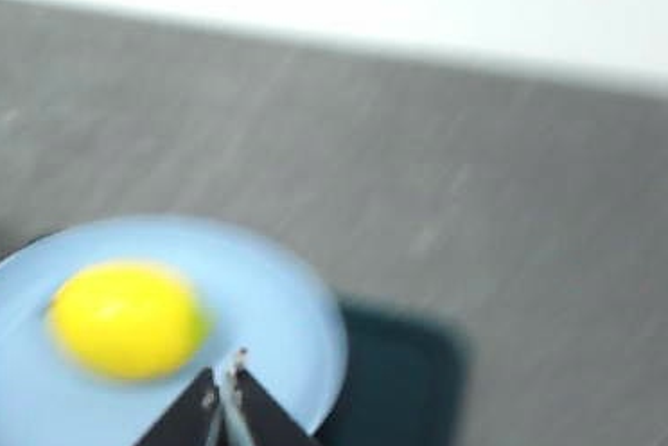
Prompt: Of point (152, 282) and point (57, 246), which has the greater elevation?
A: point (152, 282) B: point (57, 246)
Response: A

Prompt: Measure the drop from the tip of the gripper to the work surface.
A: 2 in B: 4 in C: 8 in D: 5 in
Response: C

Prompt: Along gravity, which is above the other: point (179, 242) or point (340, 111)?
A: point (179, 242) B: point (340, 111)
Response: A

